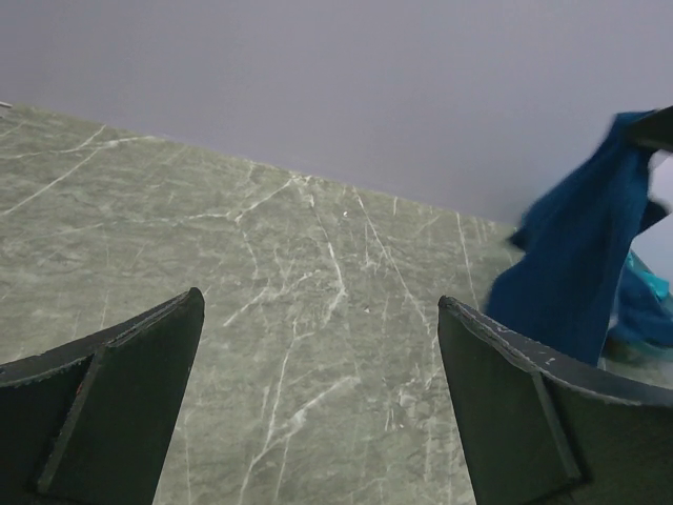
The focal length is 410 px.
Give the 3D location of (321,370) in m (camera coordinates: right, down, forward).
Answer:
(-0.016, 0.132, 0.471)

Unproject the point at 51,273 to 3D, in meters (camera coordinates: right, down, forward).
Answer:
(-0.298, 0.019, 0.427)

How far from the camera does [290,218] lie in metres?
0.637

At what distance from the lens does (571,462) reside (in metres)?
0.065

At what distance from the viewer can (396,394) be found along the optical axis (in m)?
0.489

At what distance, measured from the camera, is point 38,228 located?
456 millimetres

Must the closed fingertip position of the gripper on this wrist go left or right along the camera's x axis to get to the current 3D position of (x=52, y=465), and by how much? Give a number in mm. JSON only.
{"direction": "left", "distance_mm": 45}

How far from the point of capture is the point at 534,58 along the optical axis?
642 mm

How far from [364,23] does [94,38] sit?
0.365 metres

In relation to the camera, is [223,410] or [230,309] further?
[230,309]

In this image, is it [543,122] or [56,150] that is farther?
[543,122]

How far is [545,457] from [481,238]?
794mm

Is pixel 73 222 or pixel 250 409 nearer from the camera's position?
pixel 250 409

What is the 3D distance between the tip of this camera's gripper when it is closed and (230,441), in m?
0.295

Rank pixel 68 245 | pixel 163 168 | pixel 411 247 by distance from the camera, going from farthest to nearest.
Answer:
pixel 411 247 → pixel 163 168 → pixel 68 245

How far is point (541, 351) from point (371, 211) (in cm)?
64.9

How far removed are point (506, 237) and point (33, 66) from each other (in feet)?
2.838

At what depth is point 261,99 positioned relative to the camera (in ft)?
2.073

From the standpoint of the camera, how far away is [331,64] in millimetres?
609

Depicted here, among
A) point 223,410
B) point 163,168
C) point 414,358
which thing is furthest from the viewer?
point 163,168

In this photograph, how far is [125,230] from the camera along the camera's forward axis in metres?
0.501

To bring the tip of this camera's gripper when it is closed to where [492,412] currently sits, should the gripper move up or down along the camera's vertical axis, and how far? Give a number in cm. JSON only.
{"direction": "down", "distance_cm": 2.0}

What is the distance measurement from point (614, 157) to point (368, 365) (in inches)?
13.05

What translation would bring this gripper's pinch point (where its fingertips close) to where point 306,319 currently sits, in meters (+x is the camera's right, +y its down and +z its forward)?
(-0.029, 0.062, 0.365)

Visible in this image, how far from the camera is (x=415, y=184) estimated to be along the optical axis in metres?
0.797

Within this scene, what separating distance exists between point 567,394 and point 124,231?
52.5cm

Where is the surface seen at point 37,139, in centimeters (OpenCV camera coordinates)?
(-40.1, -15.6, 54.9)
